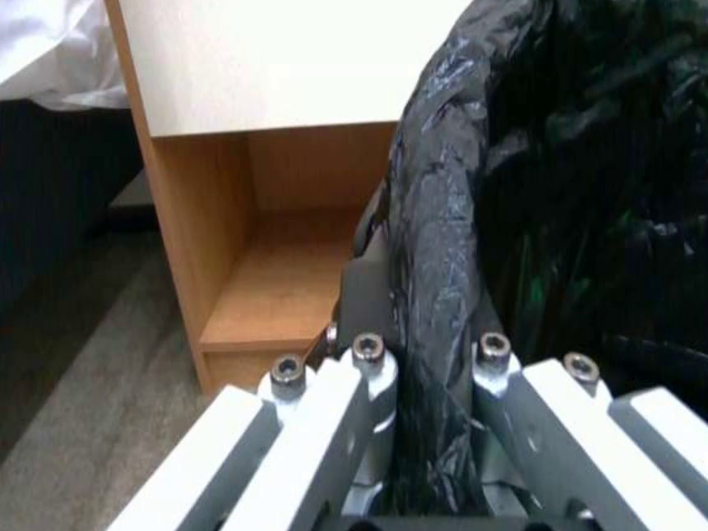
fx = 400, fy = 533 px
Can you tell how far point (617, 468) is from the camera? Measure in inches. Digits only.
2.5

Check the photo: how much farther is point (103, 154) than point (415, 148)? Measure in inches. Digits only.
16.1

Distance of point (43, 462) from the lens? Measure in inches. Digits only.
20.5

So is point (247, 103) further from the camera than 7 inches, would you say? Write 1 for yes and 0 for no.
1

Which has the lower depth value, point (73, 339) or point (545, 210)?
point (545, 210)

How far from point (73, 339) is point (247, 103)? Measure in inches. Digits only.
20.3

